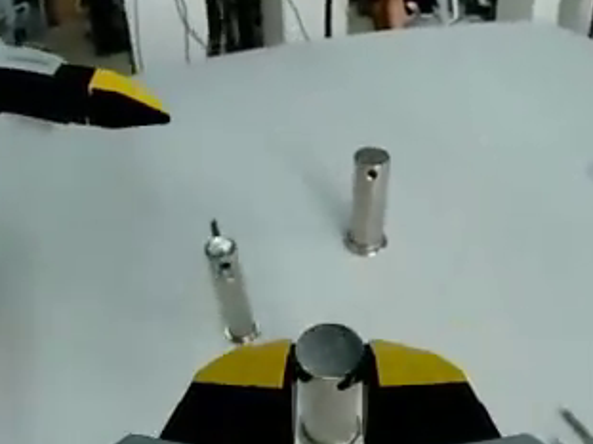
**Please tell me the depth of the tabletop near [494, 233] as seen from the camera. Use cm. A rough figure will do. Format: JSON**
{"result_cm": 25}

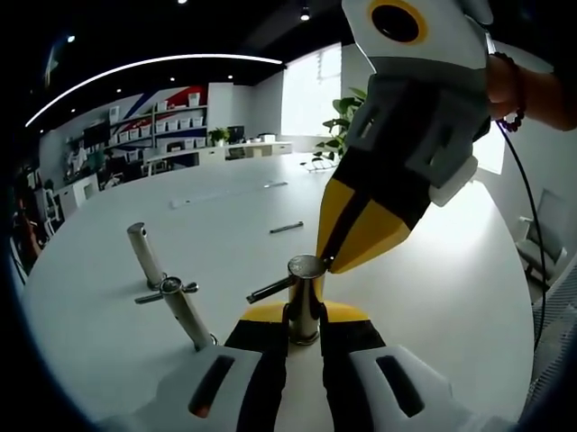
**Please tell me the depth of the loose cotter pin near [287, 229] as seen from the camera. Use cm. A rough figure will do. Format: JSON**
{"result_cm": 26}

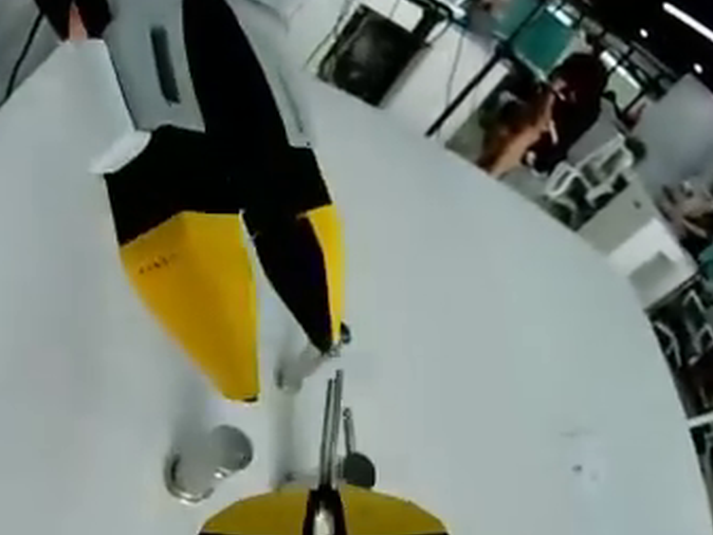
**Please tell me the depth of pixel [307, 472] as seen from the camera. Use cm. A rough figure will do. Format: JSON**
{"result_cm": 23}

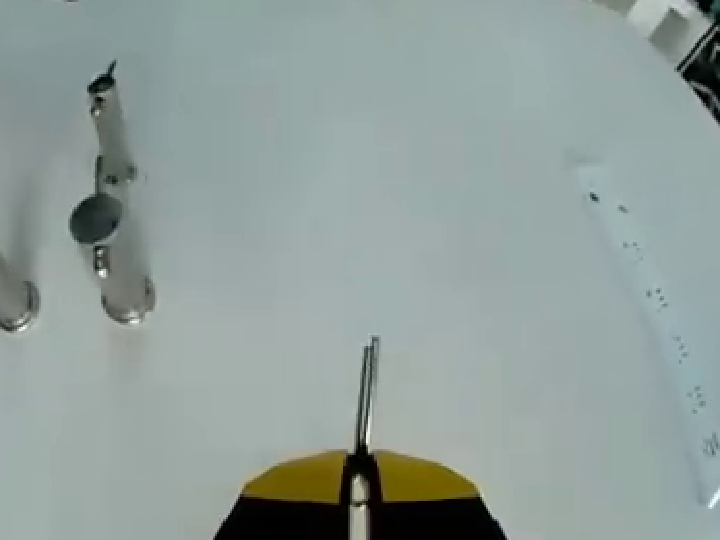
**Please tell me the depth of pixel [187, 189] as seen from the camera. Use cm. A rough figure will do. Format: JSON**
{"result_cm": 22}

